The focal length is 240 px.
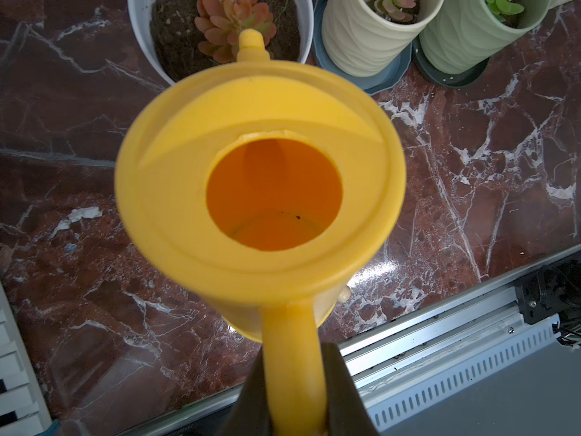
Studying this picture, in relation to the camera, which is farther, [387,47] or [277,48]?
[387,47]

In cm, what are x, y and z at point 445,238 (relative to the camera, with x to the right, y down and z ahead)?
(22.8, 2.8, 35.2)

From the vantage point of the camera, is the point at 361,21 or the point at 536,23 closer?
the point at 361,21

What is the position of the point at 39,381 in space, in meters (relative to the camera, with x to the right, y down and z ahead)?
(-0.272, 0.166, 0.274)

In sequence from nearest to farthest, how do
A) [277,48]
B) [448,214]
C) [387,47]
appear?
[277,48]
[387,47]
[448,214]

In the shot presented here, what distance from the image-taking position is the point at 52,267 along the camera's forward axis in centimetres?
27.2

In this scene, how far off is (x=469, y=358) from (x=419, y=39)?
0.439 metres

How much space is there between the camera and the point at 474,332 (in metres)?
0.365

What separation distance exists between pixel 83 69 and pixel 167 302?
0.257m

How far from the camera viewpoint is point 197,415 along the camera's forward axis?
30.0 centimetres

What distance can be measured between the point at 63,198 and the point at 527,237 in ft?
2.083

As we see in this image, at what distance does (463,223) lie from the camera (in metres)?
0.357

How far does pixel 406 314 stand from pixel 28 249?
1.516ft

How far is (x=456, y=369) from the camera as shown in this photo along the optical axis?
35.9 centimetres

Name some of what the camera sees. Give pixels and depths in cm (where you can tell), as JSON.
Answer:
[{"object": "spout", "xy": [250, 44]}, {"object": "can", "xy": [260, 106], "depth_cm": 8.2}, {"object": "succulent", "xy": [233, 22], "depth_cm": 18.7}, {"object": "white pot", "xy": [139, 33], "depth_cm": 16.9}, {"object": "soil", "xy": [173, 46], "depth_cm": 19.4}]

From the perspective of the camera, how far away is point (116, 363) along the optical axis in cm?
28.6

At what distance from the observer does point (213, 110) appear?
7.9 centimetres

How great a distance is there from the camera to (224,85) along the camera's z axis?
0.263ft
